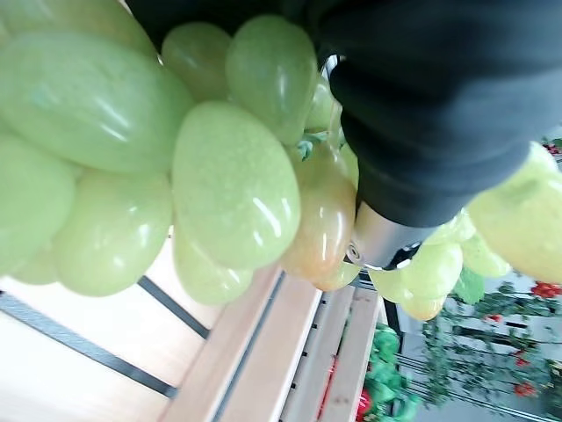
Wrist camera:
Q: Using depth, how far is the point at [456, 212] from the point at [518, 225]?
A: Estimated: 31 mm.
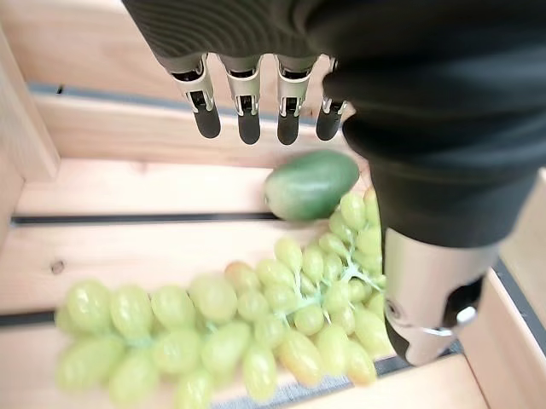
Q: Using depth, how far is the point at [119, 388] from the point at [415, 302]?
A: Estimated: 163 mm.
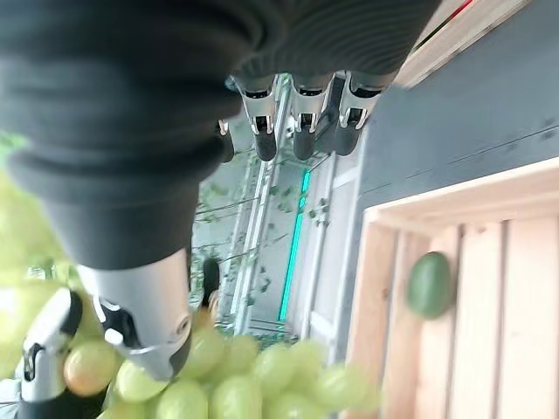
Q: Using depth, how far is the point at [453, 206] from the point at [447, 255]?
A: Estimated: 137 mm.
